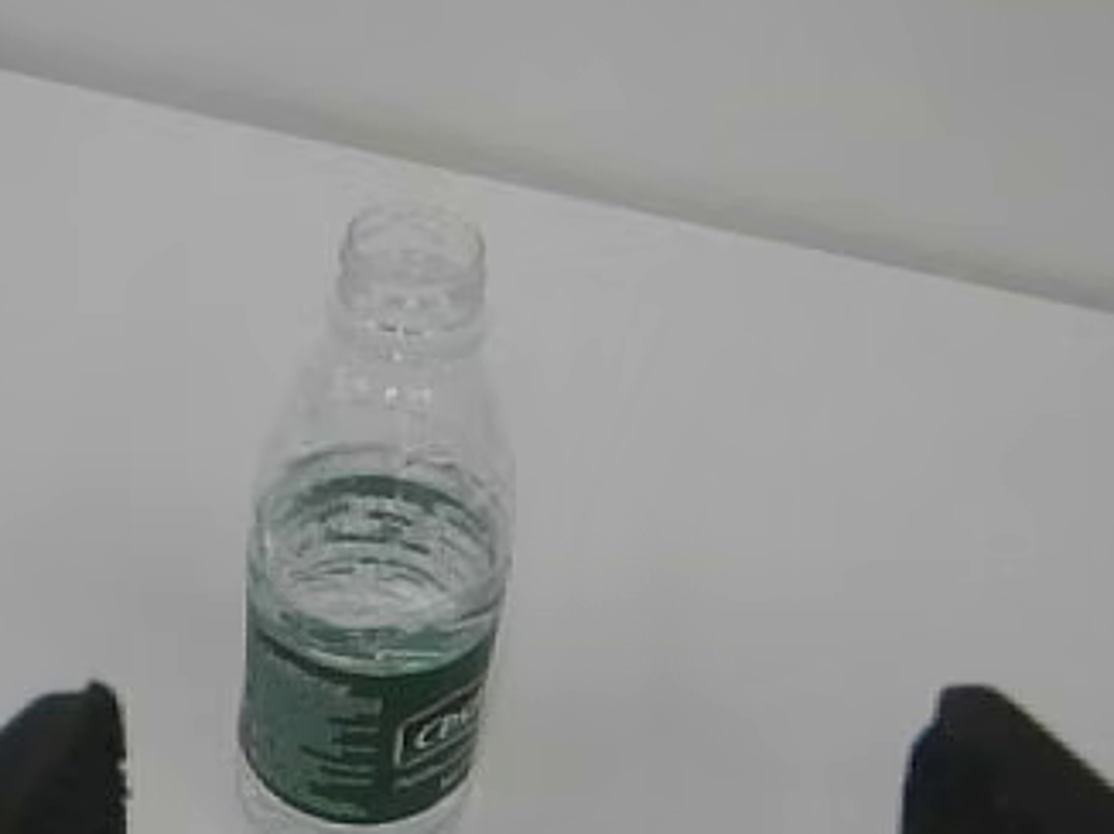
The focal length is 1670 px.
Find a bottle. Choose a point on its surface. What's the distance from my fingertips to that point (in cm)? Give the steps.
Where the fingertips would meet: at (508, 759), depth ≈ 12.1 cm
Bottle: at (384, 487), depth ≈ 35.4 cm
Ahead = object depth − fingertip depth = 35.4 − 12.1 = 23.3 cm
Right of the fingertips ≈ -2.9 cm
Down from the fingertips ≈ -0.9 cm
Total distance = √(ahead² + right² + down²) = √(23.3² + (-2.9)² + (-0.9)²) = 23.5 cm
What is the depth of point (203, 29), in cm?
67.3
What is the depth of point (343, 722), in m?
0.373
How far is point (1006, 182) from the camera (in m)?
0.648
